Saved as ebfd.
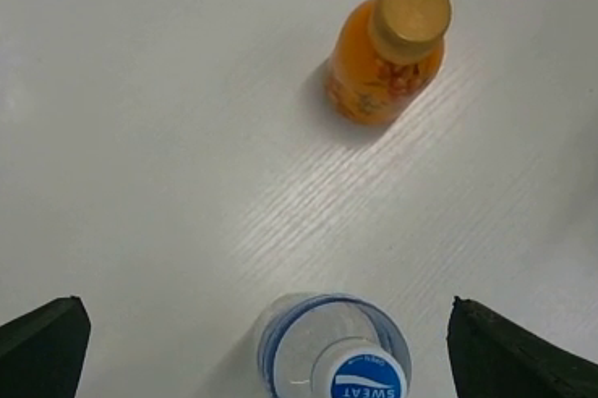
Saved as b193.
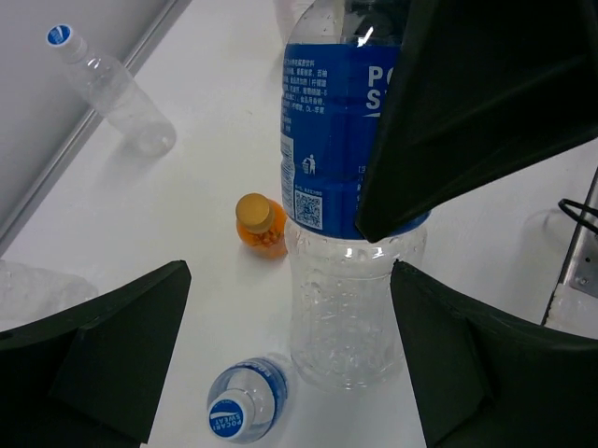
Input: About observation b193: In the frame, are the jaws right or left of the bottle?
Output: right
